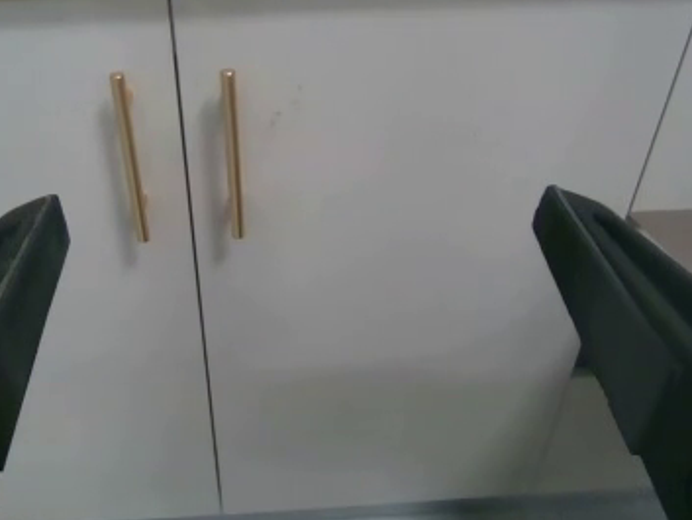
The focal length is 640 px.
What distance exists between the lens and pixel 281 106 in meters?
0.494

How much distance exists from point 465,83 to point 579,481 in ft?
1.945

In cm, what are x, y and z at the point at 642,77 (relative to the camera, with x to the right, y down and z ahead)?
(23.4, -14.7, 54.9)

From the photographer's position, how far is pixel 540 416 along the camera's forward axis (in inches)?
31.11

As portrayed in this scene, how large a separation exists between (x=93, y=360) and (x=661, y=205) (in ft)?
1.836

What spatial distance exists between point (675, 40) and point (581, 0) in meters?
0.094

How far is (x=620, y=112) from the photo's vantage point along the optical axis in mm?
563

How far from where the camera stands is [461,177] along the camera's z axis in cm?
56.8

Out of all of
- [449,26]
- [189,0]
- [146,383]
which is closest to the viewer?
[189,0]

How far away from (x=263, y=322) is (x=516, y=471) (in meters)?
0.423

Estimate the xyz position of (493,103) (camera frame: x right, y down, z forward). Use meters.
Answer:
(0.114, -0.126, 0.531)

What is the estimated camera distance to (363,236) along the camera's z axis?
1.919 feet

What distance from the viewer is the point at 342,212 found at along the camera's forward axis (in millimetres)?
565

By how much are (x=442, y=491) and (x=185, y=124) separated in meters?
0.594

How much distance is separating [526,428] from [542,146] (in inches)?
14.89

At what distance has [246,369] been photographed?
658mm

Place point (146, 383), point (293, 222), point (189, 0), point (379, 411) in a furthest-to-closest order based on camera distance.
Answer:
point (379, 411)
point (146, 383)
point (293, 222)
point (189, 0)

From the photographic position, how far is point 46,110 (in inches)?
17.92

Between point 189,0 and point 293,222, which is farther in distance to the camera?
point 293,222

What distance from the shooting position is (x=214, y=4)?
17.19 inches

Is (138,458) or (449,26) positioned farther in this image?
(138,458)

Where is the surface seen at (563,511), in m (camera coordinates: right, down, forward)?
(0.303, 0.357, 0.973)

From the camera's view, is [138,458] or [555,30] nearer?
[555,30]
